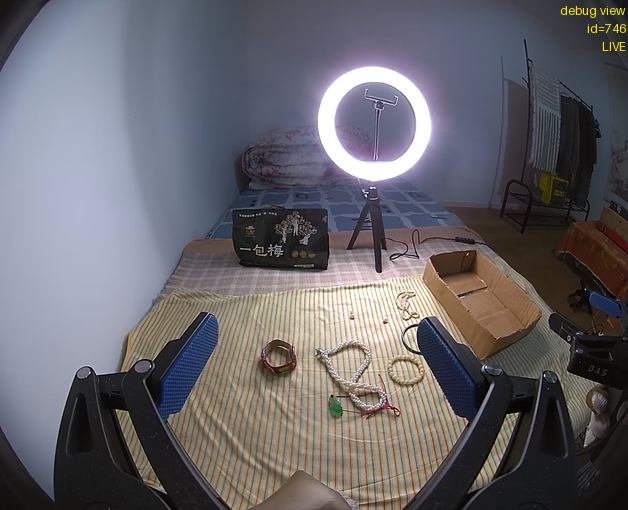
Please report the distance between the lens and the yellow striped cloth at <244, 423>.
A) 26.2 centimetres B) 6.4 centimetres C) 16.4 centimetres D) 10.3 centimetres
A
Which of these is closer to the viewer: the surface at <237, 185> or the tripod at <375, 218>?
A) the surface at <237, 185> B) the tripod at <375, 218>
B
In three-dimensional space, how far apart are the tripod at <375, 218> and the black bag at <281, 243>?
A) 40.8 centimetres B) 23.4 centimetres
B
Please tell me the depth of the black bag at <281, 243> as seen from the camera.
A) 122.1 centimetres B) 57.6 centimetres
B
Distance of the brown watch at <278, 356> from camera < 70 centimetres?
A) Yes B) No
A
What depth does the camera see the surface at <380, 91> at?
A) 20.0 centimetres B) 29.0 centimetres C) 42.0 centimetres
C
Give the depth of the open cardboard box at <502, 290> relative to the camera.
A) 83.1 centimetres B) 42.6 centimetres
B
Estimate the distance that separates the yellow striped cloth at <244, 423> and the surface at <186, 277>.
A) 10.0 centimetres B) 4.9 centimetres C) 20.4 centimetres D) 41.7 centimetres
D
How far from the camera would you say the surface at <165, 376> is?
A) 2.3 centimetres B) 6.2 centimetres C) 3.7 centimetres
B
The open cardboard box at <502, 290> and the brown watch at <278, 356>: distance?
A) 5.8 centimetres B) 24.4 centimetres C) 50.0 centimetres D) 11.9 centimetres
C
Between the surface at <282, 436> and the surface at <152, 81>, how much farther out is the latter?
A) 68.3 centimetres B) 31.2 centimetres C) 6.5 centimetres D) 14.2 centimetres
D
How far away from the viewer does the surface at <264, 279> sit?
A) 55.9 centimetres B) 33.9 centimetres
A
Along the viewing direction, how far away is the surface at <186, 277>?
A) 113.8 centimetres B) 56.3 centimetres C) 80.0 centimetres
B
